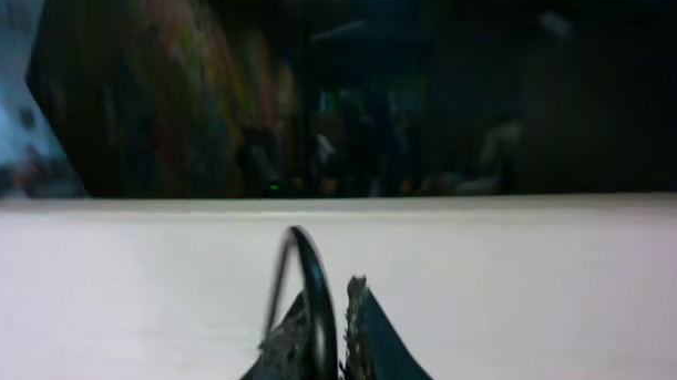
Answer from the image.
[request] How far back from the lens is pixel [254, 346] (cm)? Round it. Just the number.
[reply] 62
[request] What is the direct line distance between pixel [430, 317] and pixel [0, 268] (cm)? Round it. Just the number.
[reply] 77
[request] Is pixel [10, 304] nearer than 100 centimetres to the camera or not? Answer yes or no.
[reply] yes
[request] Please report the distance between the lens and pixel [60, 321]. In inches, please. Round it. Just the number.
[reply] 25
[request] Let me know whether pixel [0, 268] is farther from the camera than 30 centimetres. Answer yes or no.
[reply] yes
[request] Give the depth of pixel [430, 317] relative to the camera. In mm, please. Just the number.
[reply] 593
